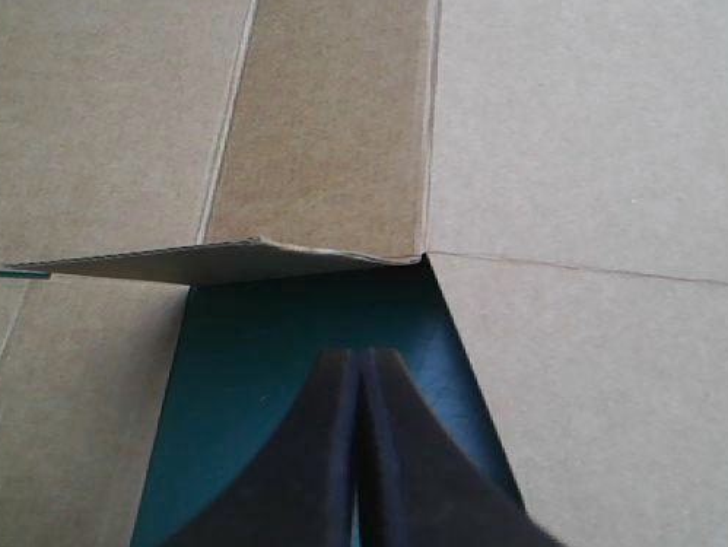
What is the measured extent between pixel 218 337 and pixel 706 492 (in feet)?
0.56

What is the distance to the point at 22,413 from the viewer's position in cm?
27.2

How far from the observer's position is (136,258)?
0.19 m

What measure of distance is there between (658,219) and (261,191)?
0.500ft

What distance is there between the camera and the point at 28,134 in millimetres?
328

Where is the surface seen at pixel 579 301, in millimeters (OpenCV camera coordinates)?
(75, 9, 254)

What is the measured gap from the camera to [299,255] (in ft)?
0.65

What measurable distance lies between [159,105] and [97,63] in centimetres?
4.6

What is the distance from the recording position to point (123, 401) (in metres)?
0.27

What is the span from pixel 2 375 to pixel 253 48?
175mm

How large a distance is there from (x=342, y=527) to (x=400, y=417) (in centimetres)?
2.5

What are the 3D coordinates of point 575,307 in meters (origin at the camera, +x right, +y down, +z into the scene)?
(0.073, 0.011, 0.254)

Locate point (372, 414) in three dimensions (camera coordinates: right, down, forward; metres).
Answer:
(0.001, 0.019, 0.097)

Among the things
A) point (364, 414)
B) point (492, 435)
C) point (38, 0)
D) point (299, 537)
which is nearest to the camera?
point (299, 537)

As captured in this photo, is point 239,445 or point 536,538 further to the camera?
point 239,445

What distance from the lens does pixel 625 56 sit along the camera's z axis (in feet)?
0.98

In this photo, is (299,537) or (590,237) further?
(590,237)

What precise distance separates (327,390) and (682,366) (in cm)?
17.5

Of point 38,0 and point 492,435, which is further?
point 38,0

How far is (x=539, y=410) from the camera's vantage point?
0.24 meters

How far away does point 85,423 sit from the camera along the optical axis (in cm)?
26.7

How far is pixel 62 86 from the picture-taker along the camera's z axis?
338 mm

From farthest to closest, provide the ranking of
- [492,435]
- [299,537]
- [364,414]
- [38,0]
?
1. [38,0]
2. [492,435]
3. [364,414]
4. [299,537]
